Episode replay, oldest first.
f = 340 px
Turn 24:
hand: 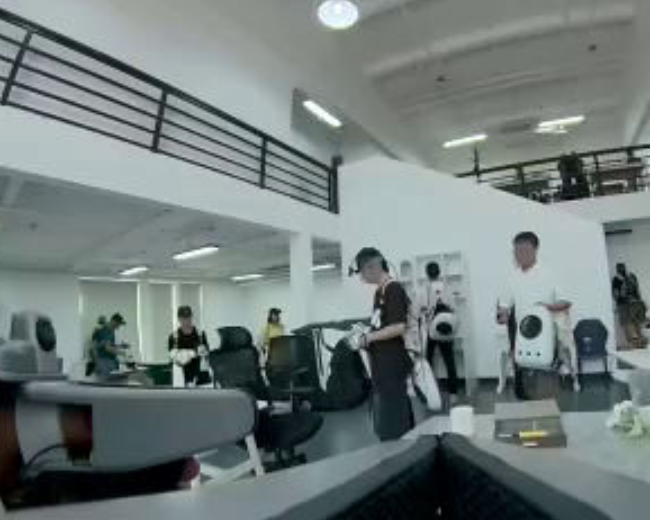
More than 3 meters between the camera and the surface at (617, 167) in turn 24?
yep

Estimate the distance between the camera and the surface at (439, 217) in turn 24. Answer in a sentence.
The camera is separated from the surface at (439, 217) in turn 24 by 4.64 meters.

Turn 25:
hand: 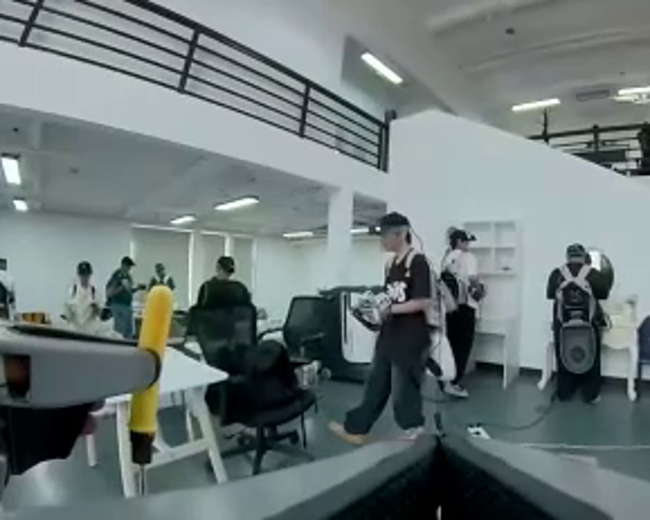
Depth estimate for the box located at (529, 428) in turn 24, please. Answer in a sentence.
Looking through the camera, the box located at (529, 428) in turn 24 is about 0.94 meters away.

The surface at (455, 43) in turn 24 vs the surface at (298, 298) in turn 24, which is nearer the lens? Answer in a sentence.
Of the surface at (455, 43) in turn 24 and the surface at (298, 298) in turn 24, the one in front from the camera's view is the surface at (298, 298) in turn 24.

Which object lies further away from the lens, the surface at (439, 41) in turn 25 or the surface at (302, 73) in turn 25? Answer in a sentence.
Between the surface at (439, 41) in turn 25 and the surface at (302, 73) in turn 25, the greater distance from the camera belongs to the surface at (439, 41) in turn 25.

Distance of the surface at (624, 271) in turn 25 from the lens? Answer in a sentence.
The surface at (624, 271) in turn 25 lies at roughly 2.68 meters from the camera.

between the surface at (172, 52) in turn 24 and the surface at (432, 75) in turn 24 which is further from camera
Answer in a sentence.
Between the surface at (172, 52) in turn 24 and the surface at (432, 75) in turn 24, the one lying at greater depth is the surface at (432, 75) in turn 24.

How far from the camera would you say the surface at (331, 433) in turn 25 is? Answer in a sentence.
The depth of the surface at (331, 433) in turn 25 is 2.59 meters.

